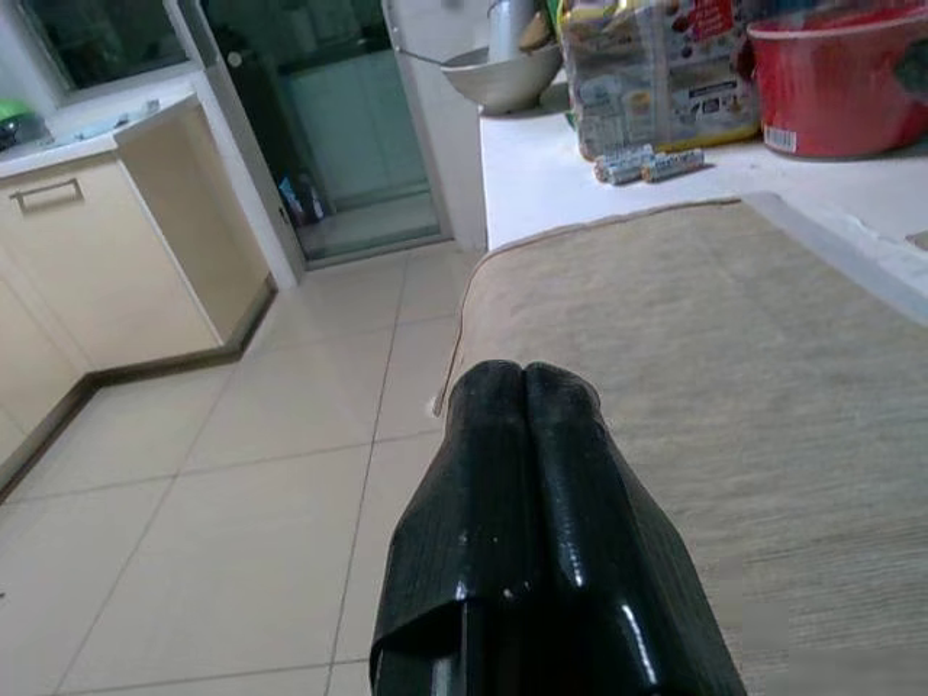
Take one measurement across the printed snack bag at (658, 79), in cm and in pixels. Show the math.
Real span ≈ 13.3 cm
Endpoints: (569, 79), (744, 79)
Span in pixels = 744 − 569 = 175 px
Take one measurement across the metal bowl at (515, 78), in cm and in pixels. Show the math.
Real span ≈ 12.3 cm
Endpoints: (450, 82), (553, 77)
Span in pixels = √((553 − 450)² + (82 − 77)²) = 103 px
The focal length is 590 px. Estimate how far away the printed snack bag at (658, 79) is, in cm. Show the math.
Distance = focal length × real span / span in pixels = 590 × 13.3 / 175 = 44.8 cm
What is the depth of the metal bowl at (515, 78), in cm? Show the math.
Distance = focal length × real span / span in pixels = 590 × 12.3 / 103 = 70.5 cm
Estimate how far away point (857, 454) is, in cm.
19.8
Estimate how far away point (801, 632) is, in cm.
15.5
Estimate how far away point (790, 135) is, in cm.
41.2
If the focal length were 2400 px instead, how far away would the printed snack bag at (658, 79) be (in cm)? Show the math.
Distance = focal length × real span / span in pixels = 2400 × 13.3 / 175 = 182.4 cm
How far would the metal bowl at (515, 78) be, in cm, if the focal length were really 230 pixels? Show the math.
Distance = focal length × real span / span in pixels = 230 × 12.3 / 103 = 27.5 cm
